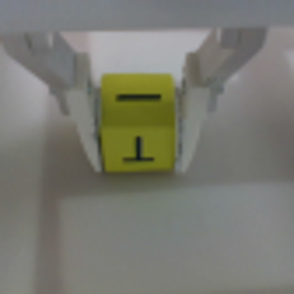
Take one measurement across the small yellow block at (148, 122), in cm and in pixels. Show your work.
Physical size: about 3.1 cm
Edges: (103, 122), (173, 122)
Size in pixels = 173 - 103 = 70 px
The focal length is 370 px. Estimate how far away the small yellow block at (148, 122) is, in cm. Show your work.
Distance from the camera = focal length * physical size / size in pixels = 370 * 3.1 / 70 = 16.4 cm
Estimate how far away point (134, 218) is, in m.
0.156
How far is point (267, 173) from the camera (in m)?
0.178
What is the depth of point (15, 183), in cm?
16.2
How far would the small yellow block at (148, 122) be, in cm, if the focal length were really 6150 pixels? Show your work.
Distance from the camera = focal length * physical size / size in pixels = 6150 * 3.1 / 70 = 272.4 cm
